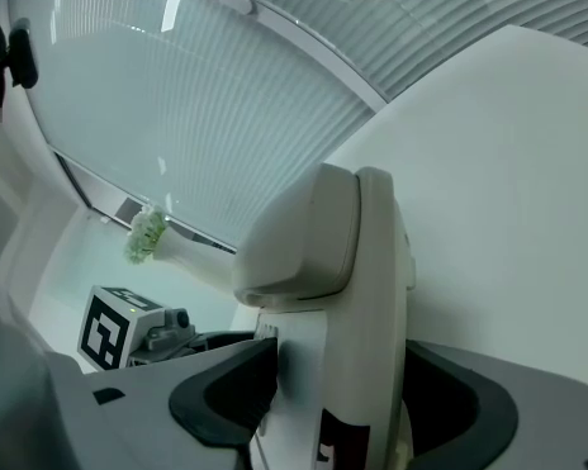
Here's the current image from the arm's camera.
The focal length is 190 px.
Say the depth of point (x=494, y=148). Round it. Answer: ~10 cm
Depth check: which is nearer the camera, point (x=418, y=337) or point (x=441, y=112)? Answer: point (x=418, y=337)
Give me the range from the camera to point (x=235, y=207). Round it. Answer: ~80 cm
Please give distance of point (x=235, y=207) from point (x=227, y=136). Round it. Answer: ~32 cm
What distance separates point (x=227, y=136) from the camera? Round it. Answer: ~54 cm
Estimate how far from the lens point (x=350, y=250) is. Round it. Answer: ~6 cm
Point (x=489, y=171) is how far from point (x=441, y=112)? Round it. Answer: ~12 cm
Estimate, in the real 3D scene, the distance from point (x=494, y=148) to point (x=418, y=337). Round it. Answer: ~16 cm
